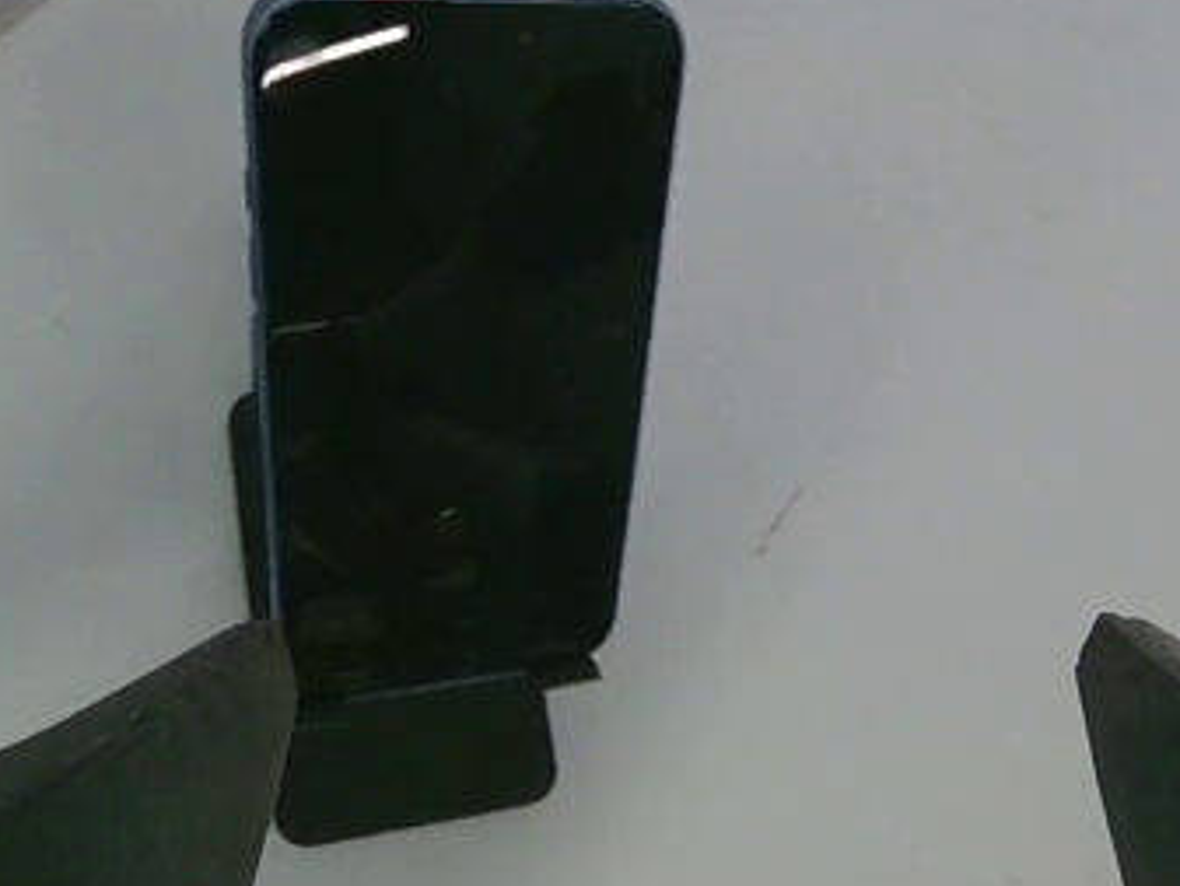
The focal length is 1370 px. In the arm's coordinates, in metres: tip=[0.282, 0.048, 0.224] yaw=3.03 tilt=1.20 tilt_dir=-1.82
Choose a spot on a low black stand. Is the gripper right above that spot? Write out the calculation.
Low black stand: pixel (411, 754)
Where the gripper would land: (410, 768)
Error right in the image ≈ 0.000 m
Error up in the image ≈ 0.003 m
Image right, in the arm's axes = (cos(yaw), sin(yaw)) = (cos(3.03), sin(3.03)) = (-0.994, 0.111)
Image up, in the arm's axes = (-sin(yaw), cos(yaw)) = (-0.111, -0.994)
Move = error right × image right + error up × image up = 0.000 × (-0.994, 0.111) + 0.003 × (-0.111, -0.994) = (0.000, -0.003) m
New position = tip + move = (0.282, 0.048) + (0.000, -0.003) = (0.282, 0.045) m
Distance to move = √(0.000² + (-0.003)²) = 0.003 m
Lined up (within 0.02 m)? 0.003 < 0.02, so yes
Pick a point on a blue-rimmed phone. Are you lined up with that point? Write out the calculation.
Blue-rimmed phone: pixel (463, 327)
Where the gripper would land: (410, 768)
Error right in the image ≈ -0.011 m (as if seen from straight overhead; perspective puts the point's pixel right of the landing spot)
Error up in the image ≈ 0.069 m
Image right, in the arm's axes = (cos(yaw), sin(yaw)) = (cos(3.03), sin(3.03)) = (-0.994, 0.111)
Image up, in the arm's axes = (-sin(yaw), cos(yaw)) = (-0.111, -0.994)
Move = error right × image right + error up × image up = -0.011 × (-0.994, 0.111) + 0.069 × (-0.111, -0.994) = (0.003, -0.070) m
New position = tip + move = (0.282, 0.048) + (0.003, -0.070) = (0.285, -0.022) m
Distance to move = √(0.003² + (-0.070)²) = 0.070 m
Lined up (within 0.02 m)? 0.070 ≥ 0.02, so no
